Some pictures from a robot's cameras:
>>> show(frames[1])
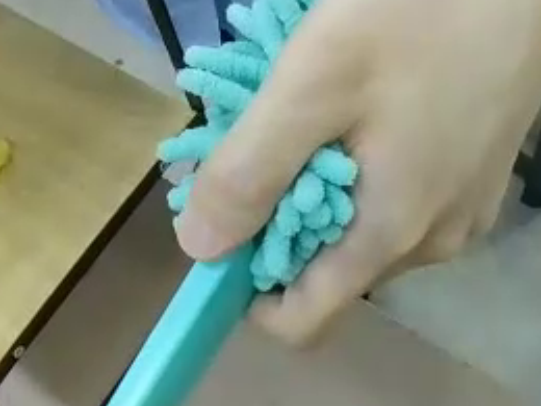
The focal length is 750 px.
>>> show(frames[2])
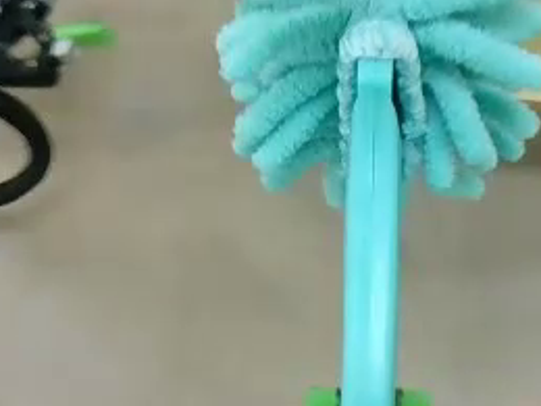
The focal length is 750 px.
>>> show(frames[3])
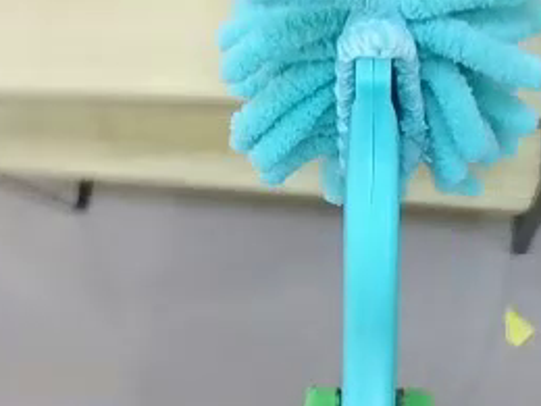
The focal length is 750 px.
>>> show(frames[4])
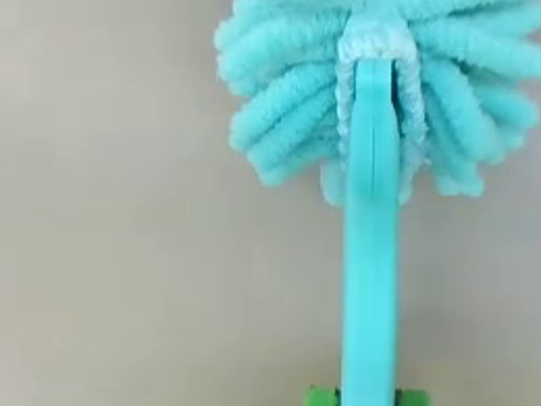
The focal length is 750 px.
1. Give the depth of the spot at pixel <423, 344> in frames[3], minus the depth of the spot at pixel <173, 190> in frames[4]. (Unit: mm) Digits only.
290
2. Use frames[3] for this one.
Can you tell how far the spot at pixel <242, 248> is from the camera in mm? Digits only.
647
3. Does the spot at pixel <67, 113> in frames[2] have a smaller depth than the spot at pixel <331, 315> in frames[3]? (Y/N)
N
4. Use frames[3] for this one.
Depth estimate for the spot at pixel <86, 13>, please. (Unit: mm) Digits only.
328
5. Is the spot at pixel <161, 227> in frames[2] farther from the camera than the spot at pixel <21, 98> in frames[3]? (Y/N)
Y
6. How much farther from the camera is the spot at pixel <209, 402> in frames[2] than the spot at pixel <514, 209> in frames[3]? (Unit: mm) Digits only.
162
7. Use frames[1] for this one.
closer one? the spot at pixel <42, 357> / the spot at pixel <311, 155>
spot at pixel <311, 155>
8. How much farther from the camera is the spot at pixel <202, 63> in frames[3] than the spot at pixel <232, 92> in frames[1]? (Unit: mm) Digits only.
102
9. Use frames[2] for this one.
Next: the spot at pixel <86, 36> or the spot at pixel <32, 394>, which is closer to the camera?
spot at pixel <86, 36>
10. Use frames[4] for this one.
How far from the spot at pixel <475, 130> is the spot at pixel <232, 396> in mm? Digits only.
198
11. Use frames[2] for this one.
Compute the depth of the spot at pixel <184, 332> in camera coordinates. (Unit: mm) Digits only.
625
